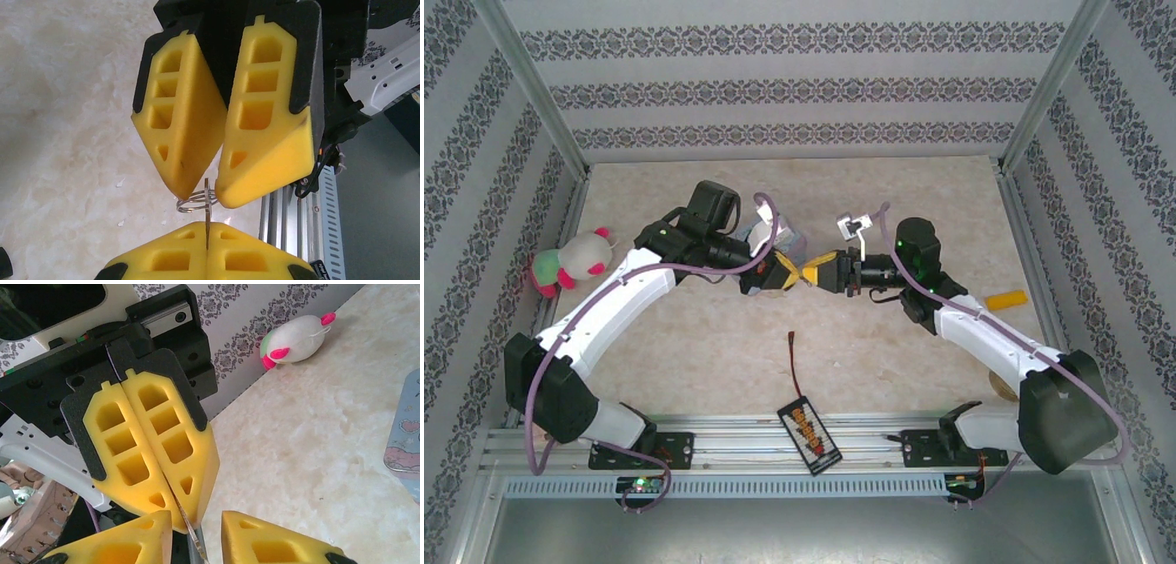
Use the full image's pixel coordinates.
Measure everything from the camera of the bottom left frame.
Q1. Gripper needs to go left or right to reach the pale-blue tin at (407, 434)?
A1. right

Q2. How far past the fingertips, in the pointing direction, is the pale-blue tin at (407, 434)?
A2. ~15.7 centimeters

